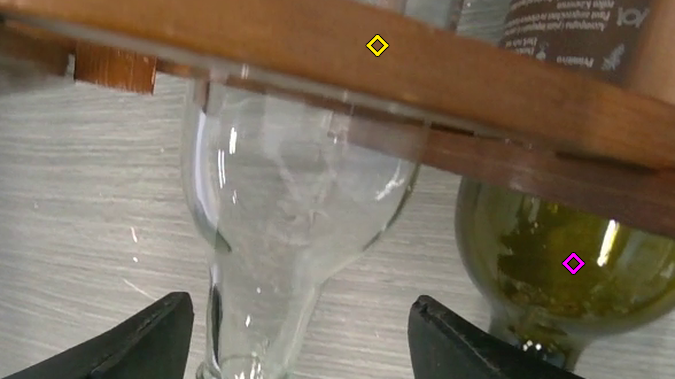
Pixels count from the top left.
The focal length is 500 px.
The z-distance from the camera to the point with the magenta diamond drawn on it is 13.8 cm.
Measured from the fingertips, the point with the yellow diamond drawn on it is 10.6 cm away.
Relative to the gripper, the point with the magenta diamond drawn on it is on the right.
